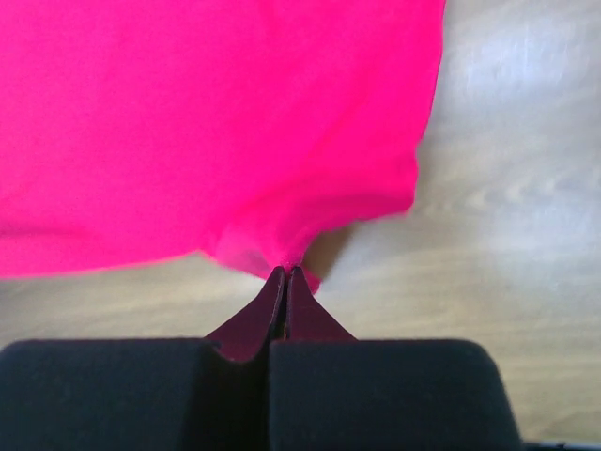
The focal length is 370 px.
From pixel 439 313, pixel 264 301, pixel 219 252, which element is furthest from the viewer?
pixel 219 252

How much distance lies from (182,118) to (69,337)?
30.1 cm

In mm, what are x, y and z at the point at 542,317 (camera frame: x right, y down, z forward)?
(165, 62, 251)

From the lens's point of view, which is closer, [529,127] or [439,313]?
[529,127]

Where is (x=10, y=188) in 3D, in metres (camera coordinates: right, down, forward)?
(-0.302, -0.040, 0.376)

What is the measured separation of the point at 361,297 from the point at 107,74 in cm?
28.5

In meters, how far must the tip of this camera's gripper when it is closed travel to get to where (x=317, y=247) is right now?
0.15

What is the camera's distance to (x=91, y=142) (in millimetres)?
339

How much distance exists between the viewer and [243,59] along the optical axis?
0.891 ft

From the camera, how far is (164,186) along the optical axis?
0.33 m

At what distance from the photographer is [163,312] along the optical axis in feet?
1.19

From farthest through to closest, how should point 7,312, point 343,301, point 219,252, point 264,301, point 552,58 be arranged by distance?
point 7,312 → point 219,252 → point 343,301 → point 552,58 → point 264,301

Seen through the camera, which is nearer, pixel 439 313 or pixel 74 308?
pixel 439 313

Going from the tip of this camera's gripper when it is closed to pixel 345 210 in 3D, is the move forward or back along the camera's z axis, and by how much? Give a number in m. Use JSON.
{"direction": "forward", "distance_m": 0.125}

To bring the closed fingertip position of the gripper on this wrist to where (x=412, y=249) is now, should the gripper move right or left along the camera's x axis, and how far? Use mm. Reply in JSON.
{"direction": "right", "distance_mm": 86}

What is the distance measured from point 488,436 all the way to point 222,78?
0.29 m

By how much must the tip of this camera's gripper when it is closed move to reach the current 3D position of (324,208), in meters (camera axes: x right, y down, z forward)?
(0.022, -0.034, 0.129)

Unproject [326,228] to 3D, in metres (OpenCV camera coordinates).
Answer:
(0.018, 0.001, 0.286)

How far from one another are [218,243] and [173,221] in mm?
50

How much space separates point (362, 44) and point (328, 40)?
0.02 meters

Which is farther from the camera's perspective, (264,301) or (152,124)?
(152,124)

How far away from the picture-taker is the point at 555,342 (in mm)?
253

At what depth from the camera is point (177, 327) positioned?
36.3 cm

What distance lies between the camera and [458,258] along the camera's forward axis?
261mm

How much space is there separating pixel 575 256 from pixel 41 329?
0.54m

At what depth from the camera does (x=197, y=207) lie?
1.056 ft

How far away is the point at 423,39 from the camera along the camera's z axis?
232 mm
